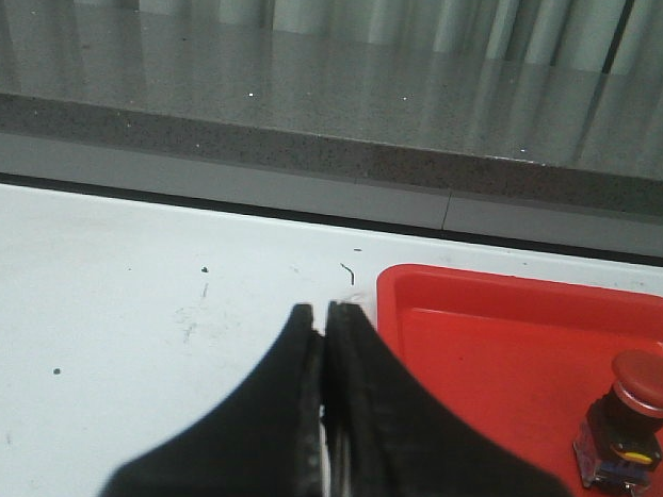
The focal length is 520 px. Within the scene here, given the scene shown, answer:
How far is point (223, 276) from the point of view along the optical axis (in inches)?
17.52

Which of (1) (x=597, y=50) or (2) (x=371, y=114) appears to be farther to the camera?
(1) (x=597, y=50)

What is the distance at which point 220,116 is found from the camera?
51.7 centimetres

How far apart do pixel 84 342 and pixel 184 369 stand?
74 mm

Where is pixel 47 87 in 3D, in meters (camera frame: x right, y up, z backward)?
(-0.291, 0.165, -0.532)

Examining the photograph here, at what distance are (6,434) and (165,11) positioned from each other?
3.342ft

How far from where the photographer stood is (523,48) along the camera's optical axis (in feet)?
3.56

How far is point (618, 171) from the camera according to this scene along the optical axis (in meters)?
0.51

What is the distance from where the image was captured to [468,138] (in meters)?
0.55

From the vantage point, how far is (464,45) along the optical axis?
109.5 cm

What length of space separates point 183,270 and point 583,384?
0.32 m

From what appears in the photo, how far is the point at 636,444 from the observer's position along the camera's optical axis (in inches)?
10.96

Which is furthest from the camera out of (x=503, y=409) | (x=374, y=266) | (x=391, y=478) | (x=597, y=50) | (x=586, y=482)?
(x=597, y=50)

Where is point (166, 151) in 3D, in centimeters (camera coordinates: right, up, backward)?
(-16.6, 9.8, -52.4)

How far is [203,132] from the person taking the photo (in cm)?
50.9

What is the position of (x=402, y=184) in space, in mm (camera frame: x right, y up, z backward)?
(72, 65, -525)

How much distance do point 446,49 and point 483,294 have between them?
2.635 feet

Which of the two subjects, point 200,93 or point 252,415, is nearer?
point 252,415

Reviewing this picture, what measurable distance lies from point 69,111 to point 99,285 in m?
0.20

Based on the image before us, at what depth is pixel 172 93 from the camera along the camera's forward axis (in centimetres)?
57.0

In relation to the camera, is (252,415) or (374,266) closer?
(252,415)

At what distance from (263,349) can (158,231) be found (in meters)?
0.19

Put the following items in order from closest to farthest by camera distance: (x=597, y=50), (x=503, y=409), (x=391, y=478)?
(x=391, y=478)
(x=503, y=409)
(x=597, y=50)
